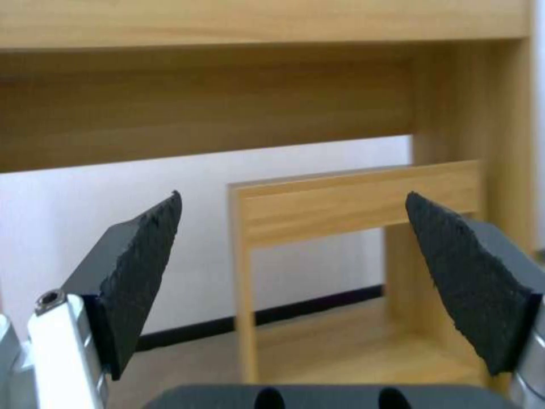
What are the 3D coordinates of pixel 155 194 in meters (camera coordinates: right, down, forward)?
(-0.435, -0.027, 1.011)

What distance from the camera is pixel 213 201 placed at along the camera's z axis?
1.044 m

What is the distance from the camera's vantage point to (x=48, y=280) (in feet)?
3.176

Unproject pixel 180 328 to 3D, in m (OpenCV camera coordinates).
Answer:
(-0.352, 0.355, 1.044)

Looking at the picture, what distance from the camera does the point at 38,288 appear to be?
0.967 metres

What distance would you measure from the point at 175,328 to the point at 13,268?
570 mm

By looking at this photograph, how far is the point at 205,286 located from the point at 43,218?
0.588 metres

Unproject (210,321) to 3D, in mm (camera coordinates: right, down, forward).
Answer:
(-243, 342, 1068)

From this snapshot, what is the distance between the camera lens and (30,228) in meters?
0.948

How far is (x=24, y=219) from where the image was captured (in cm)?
94.2

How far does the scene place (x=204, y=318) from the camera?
1.066 meters

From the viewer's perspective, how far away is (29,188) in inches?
36.94

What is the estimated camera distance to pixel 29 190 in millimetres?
939

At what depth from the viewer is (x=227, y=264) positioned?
107.2cm
